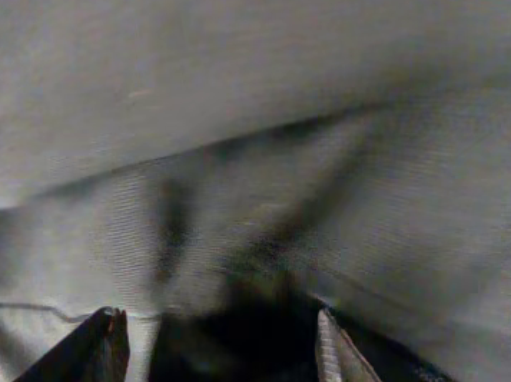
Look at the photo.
**Tell me the along-axis distance from the gripper's tips to the garment at pixel x=129, y=106. [millimeters] Reply in plain English.**
Around 32mm forward.

**Using the camera on the wrist, should the hand be nudged up or down to point right at the garment at pixel x=129, y=106? Reply in plain English.**
Up, toward the garment at pixel x=129, y=106.

**Is the garment at pixel x=129, y=106 to your left, gripper-wise?**
yep

